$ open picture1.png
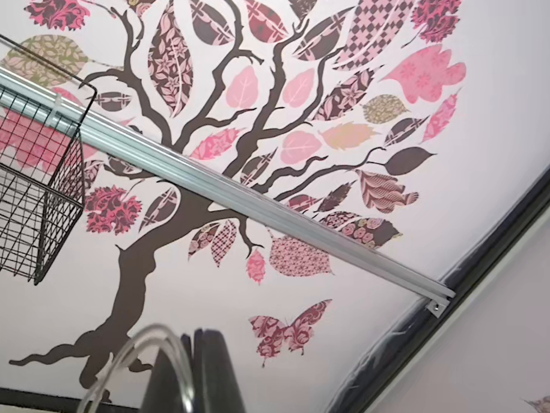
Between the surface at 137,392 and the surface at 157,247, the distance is 293 millimetres.
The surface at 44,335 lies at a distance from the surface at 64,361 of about 65 millimetres.
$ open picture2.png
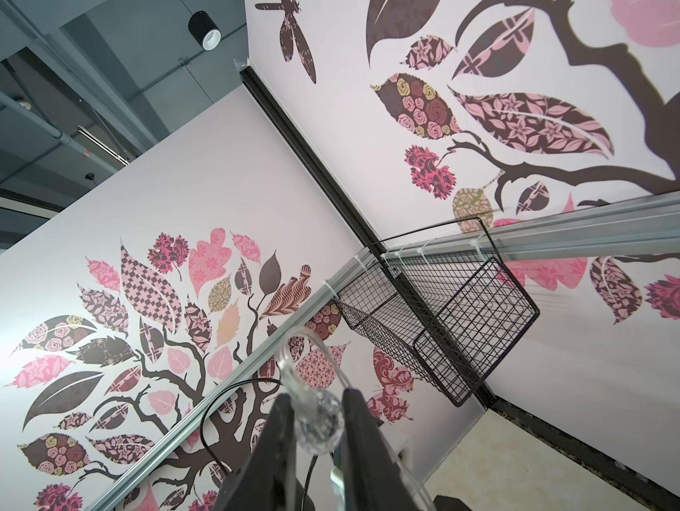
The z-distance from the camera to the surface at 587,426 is 521 millimetres.
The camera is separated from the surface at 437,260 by 489 millimetres.
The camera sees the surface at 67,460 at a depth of 556 millimetres.
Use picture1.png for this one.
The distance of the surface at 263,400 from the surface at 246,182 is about 530 millimetres.
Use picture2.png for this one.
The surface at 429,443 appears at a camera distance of 746 millimetres.
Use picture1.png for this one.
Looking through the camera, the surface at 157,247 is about 620 millimetres away.
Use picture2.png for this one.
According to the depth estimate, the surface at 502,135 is 302 millimetres from the camera.
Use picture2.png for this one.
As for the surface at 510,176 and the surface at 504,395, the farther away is the surface at 504,395.
